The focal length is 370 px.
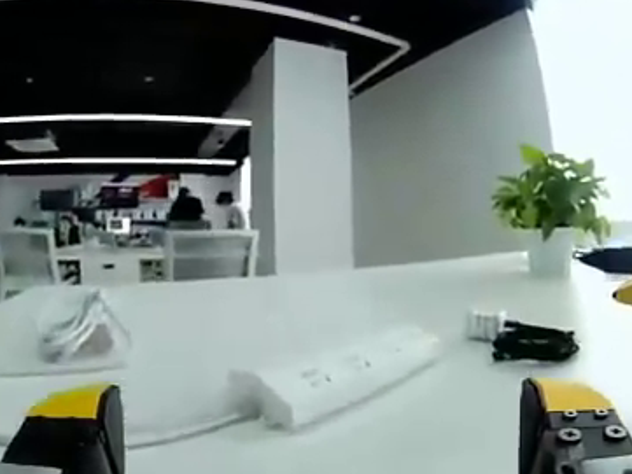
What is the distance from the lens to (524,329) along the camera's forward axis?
14.48 inches

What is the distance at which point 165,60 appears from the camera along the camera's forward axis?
3.351 m

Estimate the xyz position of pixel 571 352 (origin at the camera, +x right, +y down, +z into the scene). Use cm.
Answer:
(26.4, 12.4, 30.5)

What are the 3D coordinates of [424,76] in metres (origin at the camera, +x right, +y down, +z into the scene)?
(0.985, -1.438, 3.016)

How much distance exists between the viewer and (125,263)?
208.9 centimetres

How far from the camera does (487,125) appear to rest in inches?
97.37

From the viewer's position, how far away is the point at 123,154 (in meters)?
5.091

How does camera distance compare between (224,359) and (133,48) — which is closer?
(224,359)

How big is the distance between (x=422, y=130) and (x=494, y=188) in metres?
0.932

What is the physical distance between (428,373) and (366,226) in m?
3.552

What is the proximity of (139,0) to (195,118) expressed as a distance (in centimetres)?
229.5

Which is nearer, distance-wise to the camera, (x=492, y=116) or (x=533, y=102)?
(x=533, y=102)

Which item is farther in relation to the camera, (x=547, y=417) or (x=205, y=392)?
(x=205, y=392)

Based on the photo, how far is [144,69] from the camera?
11.388 feet

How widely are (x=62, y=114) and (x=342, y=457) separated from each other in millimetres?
5600

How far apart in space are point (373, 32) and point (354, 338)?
302.7 cm

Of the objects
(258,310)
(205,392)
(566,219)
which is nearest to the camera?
(205,392)

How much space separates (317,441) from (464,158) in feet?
9.286

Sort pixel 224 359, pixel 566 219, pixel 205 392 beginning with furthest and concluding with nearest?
pixel 566 219 → pixel 224 359 → pixel 205 392

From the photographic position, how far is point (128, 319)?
54.2 cm

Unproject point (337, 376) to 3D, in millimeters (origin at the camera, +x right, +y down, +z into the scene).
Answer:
(17, 113, 285)

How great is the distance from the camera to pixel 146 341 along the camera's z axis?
432 mm

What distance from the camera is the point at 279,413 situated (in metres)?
0.250
